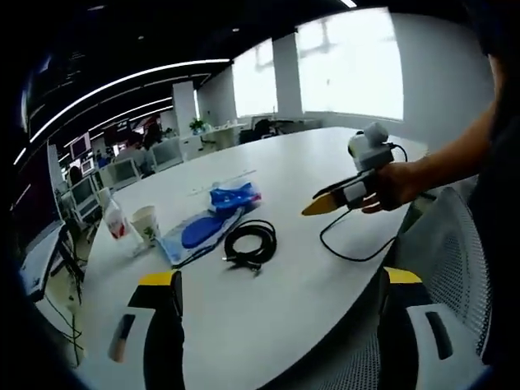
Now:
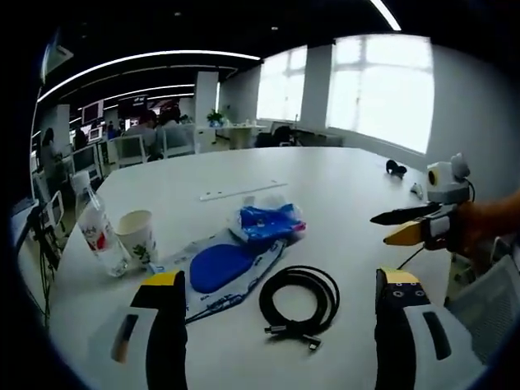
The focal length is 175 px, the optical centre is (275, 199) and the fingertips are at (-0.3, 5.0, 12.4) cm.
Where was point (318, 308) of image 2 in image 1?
[261, 245]
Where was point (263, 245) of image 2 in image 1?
[228, 213]
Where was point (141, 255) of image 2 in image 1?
[149, 234]
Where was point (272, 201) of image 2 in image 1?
[237, 183]
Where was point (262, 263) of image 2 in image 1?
[227, 224]
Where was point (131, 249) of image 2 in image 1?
[142, 232]
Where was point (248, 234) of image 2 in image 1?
[216, 206]
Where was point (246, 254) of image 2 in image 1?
[216, 220]
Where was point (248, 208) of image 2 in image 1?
[216, 190]
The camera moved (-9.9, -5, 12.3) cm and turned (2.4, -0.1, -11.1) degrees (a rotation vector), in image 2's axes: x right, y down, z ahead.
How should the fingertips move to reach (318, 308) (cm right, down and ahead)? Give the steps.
In image 1: (261, 245)
Lens distortion: too large to triangulate
Depth by eye ~ 19.2 cm
Right of the camera ~ 5.6 cm
Down from the camera ~ 14.5 cm
Offset = (right, down, depth) - fingertips = (5.6, 14.5, 19.2) - (-0.3, 5.0, 12.4) = (5.9, 9.5, 6.8) cm
Would the fingertips close on that exact spot? no
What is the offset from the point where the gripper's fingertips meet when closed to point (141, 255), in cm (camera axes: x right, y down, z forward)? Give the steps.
In image 1: (149, 234)
Lens distortion: too large to triangulate
Depth by eye ~ 20.2 cm
Right of the camera ~ -21.0 cm
Down from the camera ~ 8.8 cm
Offset = (right, down, depth) - fingertips = (-21.0, 8.8, 20.2) - (-0.3, 5.0, 12.4) = (-20.7, 3.8, 7.8) cm
Would the fingertips close on that exact spot? no
